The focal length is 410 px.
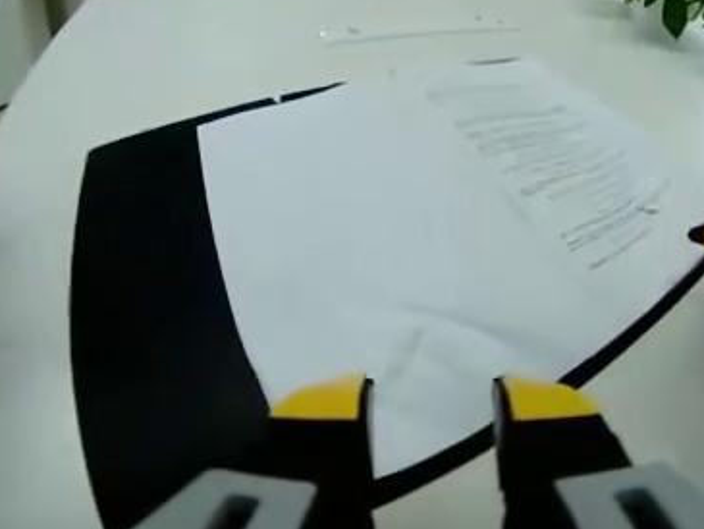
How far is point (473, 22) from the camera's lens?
48.6 centimetres

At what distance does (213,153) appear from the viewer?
11.73 inches

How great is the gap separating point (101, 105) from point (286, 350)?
34.4 cm

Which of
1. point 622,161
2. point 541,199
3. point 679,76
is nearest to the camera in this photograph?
point 541,199

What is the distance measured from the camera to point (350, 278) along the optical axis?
22.9 cm

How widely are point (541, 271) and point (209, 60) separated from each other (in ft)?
1.318

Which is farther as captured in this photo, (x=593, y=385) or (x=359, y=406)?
(x=593, y=385)

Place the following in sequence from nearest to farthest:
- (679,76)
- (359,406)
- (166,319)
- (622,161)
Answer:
(359,406), (166,319), (622,161), (679,76)

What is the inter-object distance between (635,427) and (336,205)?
224 millimetres

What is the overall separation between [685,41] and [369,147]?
2.878 ft

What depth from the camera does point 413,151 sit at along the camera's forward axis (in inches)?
11.46

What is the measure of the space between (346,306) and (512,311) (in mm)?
89

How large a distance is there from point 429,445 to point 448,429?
0.039 feet

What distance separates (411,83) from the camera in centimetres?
34.9

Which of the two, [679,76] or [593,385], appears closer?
[593,385]

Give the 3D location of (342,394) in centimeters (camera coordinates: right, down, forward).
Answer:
(-0.4, 3.4, 10.3)

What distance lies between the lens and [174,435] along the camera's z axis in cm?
17.8

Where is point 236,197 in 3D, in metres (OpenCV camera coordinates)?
(-0.080, -0.043, 0.269)

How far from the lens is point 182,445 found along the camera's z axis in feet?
0.574

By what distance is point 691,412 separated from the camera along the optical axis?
0.539 ft

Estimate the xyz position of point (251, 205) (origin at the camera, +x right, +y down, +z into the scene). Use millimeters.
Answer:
(-68, -37, 264)

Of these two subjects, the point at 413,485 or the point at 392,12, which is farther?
the point at 392,12

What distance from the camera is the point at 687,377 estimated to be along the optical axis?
0.583 ft
